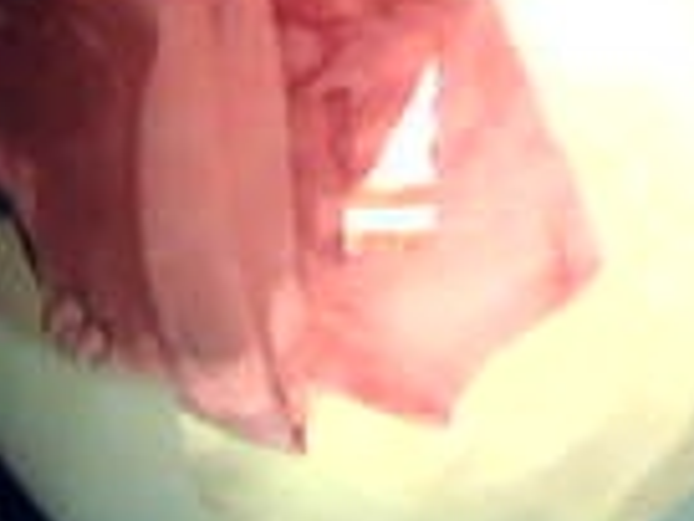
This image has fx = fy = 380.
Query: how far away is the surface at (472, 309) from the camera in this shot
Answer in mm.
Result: approximately 224 millimeters
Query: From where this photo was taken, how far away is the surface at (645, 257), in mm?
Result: approximately 221 millimeters
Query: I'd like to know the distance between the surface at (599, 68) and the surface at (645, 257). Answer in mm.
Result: approximately 142 millimeters
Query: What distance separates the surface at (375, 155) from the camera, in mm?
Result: approximately 181 millimeters
